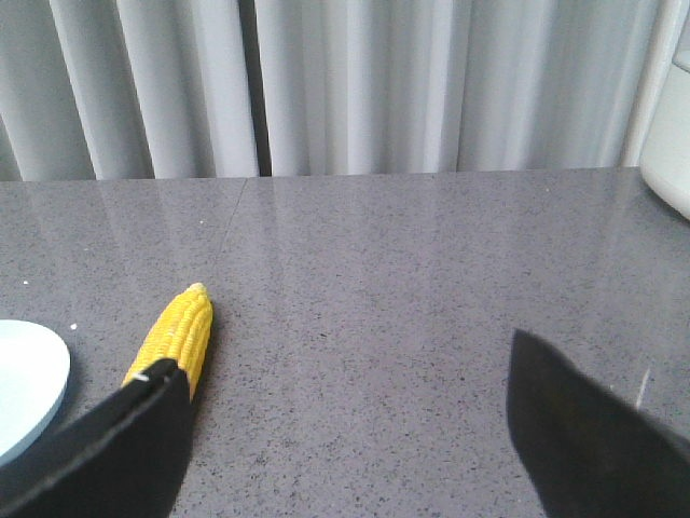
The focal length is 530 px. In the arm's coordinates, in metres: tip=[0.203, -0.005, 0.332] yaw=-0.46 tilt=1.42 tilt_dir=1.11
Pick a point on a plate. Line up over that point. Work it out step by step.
Plate: at (35, 355)
Spot straight below the gripper: below the picture
Gap right in the picture ≈ -0.272 m
Gap up in the picture ≈ 0.258 m
Picture right, in the arm's axes = (cos(yaw), sin(yaw)) = (cos(-0.46), sin(-0.46)) = (0.896, -0.444)
Picture up, in the arm's axes = (-sin(yaw), cos(yaw)) = (0.444, 0.896)
Move = gap right * picture right + gap up * picture up = -0.272 * (0.896, -0.444) + 0.258 * (0.444, 0.896) = (-0.129, 0.352) m
Target = tip + move = (0.203, -0.005) + (-0.129, 0.352) = (0.074, 0.347) m
Length of the move = sqrt((-0.129)^2 + 0.352^2) = 0.375 m
Lined up already (within 0.02 m)? 0.375 >= 0.02, so no
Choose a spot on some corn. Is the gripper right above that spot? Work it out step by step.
Corn: at (178, 337)
Spot straight below the gripper: below the picture
Gap right in the picture ≈ -0.140 m
Gap up in the picture ≈ 0.235 m
Picture right, in the arm's axes = (cos(yaw), sin(yaw)) = (cos(-0.46), sin(-0.46)) = (0.896, -0.444)
Picture up, in the arm's axes = (-sin(yaw), cos(yaw)) = (0.444, 0.896)
Move = gap right * picture right + gap up * picture up = -0.140 * (0.896, -0.444) + 0.235 * (0.444, 0.896) = (-0.021, 0.273) m
Target = tip + move = (0.203, -0.005) + (-0.021, 0.273) = (0.182, 0.268) m
Length of the move = sqrt((-0.021)^2 + 0.273^2) = 0.274 m
Lined up (within 0.02 m)? 0.274 >= 0.02, so no
